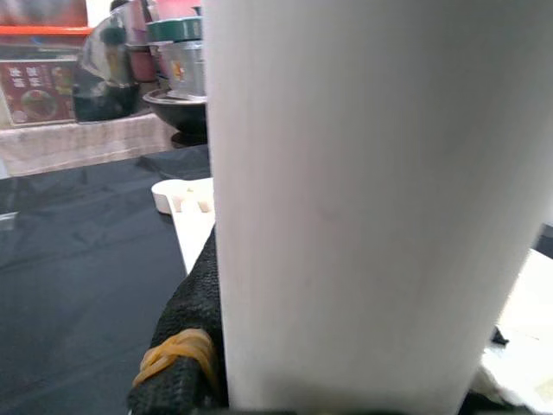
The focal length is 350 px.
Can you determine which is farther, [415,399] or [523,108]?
[415,399]

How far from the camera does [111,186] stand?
59.9 centimetres

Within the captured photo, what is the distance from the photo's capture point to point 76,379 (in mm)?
266

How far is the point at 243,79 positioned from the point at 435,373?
0.060m

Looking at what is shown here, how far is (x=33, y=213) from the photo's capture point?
1.675 feet

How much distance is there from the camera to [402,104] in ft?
0.142

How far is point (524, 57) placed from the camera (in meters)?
0.042

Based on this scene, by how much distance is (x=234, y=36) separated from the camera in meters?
0.047

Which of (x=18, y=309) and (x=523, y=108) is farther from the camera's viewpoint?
(x=18, y=309)

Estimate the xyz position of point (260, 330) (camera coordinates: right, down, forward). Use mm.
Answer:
(-3, 23, 63)

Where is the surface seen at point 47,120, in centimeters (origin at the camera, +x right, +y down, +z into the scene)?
(-67.5, -24.4, 102.1)

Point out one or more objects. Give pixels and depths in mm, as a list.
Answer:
- leg (345, 198): 48 mm

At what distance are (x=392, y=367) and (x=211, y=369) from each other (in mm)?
35

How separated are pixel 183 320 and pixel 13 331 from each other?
1.087ft

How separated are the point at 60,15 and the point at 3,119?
13.47 inches

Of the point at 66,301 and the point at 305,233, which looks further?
the point at 66,301

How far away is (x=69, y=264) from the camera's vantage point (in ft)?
1.307

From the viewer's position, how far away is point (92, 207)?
528 millimetres
